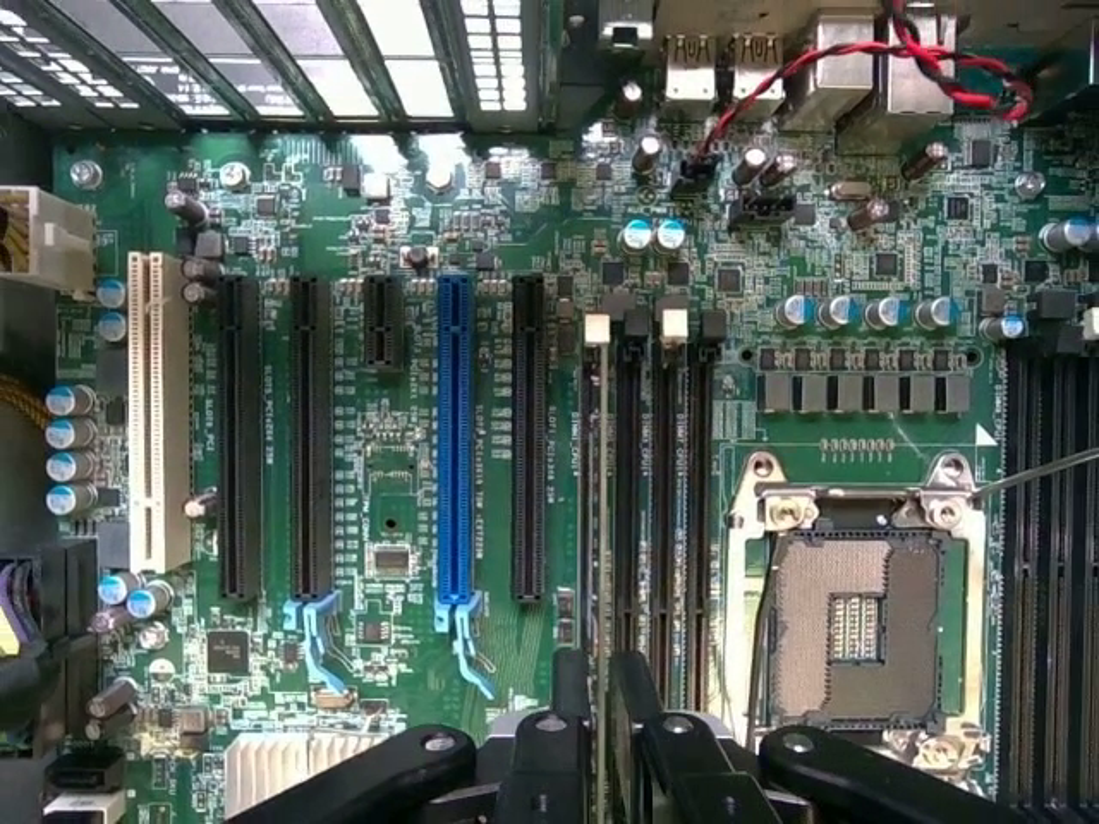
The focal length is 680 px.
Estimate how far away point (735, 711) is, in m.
0.196
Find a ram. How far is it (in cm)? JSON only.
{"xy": [596, 514], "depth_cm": 19.5}
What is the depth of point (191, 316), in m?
0.191
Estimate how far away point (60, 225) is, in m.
0.178
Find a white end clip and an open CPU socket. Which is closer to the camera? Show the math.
White end clip: pixel (596, 323), depth: about 17.6 cm
Open CPU socket: pixel (852, 629), depth: about 19.6 cm
Comparison: 17.6 < 19.6
Answer: white end clip
